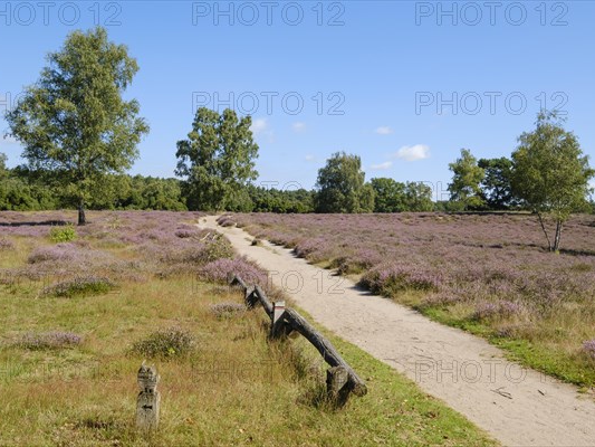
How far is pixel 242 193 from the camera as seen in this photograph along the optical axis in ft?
261

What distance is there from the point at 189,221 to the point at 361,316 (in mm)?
40839

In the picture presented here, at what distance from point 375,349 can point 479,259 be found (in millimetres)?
14031

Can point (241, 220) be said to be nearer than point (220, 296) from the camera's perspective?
No

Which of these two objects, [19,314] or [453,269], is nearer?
[19,314]

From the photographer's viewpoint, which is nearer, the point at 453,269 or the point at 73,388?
the point at 73,388

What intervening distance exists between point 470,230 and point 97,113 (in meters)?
37.5

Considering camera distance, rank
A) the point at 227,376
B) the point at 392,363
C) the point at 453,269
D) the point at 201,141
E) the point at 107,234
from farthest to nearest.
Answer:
the point at 201,141, the point at 107,234, the point at 453,269, the point at 392,363, the point at 227,376

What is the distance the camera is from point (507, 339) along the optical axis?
36.4 ft

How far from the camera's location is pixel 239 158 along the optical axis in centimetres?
7209

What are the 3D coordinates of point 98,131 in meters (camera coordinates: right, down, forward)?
(-16.66, -7.71, 36.93)

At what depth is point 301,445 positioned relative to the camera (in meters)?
5.66

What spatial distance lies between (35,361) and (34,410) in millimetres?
2813

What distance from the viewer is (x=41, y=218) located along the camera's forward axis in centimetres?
4502

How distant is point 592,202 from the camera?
33.3 meters

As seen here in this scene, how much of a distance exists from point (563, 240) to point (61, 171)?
4460cm

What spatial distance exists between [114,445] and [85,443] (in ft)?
1.09

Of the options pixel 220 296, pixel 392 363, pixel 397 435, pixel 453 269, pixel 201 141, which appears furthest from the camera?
pixel 201 141

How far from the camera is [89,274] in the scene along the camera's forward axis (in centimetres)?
1610

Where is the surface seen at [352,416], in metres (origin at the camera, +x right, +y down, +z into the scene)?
(0.80, 2.83, 6.44)

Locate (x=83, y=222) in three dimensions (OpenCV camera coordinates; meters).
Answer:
(-18.55, -0.04, 38.14)

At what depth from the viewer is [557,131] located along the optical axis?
3305 cm

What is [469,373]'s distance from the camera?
8.95 metres
